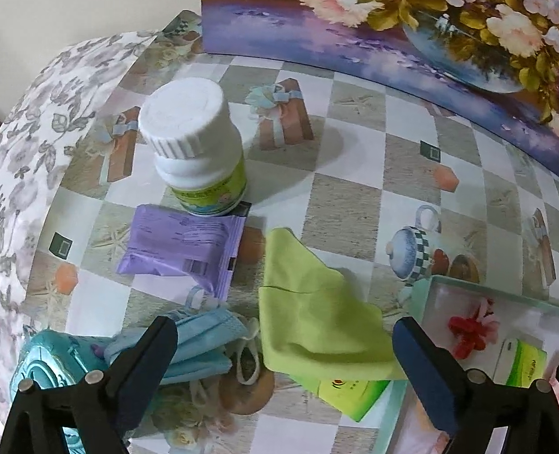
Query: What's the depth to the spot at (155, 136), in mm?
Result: Depth: 124 mm.
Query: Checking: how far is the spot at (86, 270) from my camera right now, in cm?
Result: 19.9 cm or so.
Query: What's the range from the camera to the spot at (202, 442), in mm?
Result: Approximately 157 mm.
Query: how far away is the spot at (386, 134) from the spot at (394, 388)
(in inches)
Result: About 9.2 in, straight-line.
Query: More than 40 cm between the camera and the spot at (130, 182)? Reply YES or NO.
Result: NO
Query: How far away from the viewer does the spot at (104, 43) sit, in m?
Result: Somewhere near 0.325 m.
